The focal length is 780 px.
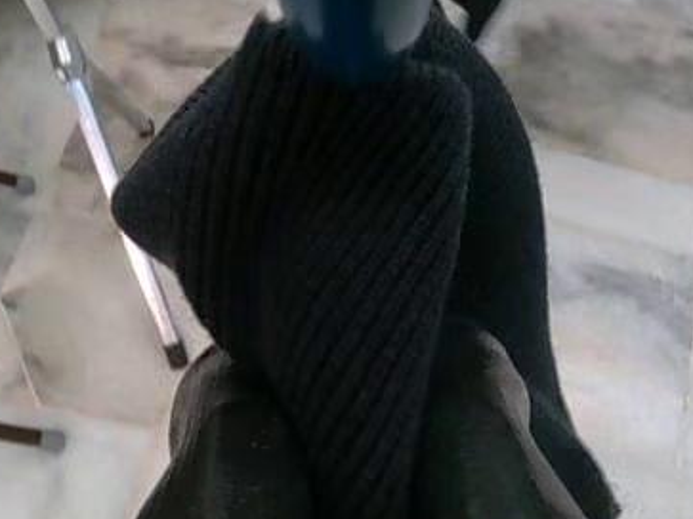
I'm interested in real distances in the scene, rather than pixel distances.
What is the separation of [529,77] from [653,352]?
0.459 meters

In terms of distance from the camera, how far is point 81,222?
3.437ft

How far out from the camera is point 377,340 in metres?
0.064

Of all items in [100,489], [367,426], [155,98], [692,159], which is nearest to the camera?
[367,426]

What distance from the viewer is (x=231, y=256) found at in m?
0.071

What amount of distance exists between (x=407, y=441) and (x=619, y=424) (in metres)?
0.792

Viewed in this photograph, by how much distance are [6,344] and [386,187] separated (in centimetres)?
96.2

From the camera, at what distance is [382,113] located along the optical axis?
0.212 ft

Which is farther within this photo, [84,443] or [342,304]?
[84,443]

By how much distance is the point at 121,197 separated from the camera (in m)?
0.085

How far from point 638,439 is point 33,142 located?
944 mm

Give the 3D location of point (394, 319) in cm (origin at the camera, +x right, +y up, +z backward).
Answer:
(0.4, -0.5, -6.4)

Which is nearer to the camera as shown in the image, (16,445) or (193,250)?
(193,250)

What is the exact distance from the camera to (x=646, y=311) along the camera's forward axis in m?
0.866

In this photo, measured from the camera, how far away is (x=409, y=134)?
0.213 ft

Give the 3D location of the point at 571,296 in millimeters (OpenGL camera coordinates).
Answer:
(250, -43, -886)

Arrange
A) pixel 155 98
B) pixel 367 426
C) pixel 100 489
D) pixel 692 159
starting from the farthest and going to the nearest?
pixel 155 98 > pixel 692 159 > pixel 100 489 > pixel 367 426

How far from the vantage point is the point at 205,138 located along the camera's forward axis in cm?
7.0

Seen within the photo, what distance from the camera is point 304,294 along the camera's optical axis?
6.7 centimetres

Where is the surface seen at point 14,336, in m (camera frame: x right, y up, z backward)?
(-0.414, -0.095, -0.926)

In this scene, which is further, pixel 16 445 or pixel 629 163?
pixel 629 163

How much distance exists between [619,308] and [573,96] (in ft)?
1.139

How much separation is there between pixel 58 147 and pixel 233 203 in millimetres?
1183
